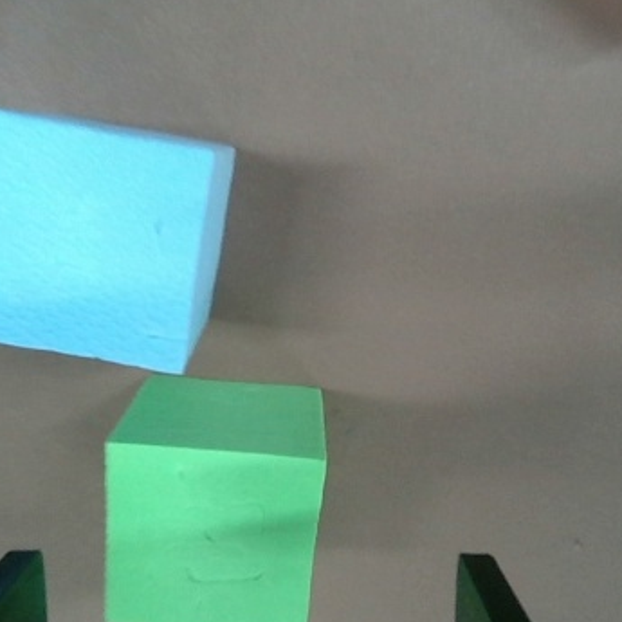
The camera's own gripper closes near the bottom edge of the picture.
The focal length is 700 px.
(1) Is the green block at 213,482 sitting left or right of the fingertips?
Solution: Left.
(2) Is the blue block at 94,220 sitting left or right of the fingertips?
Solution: Left.
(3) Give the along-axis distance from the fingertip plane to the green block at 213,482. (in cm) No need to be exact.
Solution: 3 cm.
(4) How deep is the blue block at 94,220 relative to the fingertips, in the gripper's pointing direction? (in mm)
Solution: 20 mm.
